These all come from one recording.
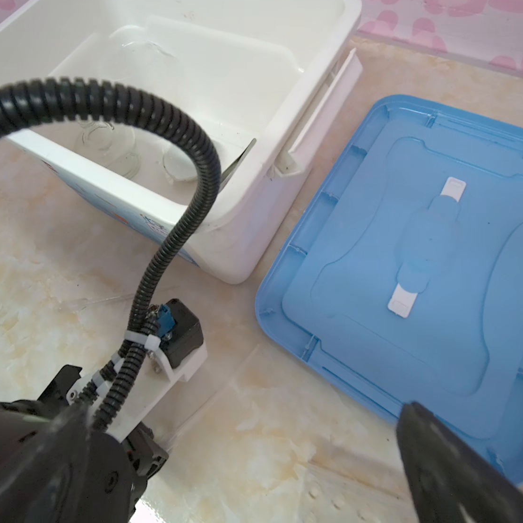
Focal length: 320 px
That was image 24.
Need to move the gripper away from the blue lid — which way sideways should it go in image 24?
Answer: left
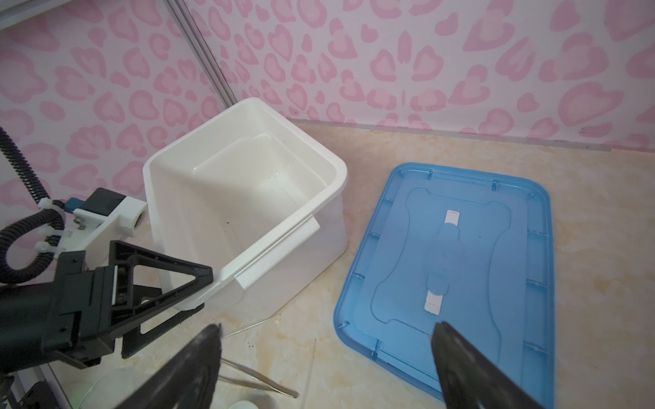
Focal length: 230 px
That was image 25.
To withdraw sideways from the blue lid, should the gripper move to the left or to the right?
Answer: left
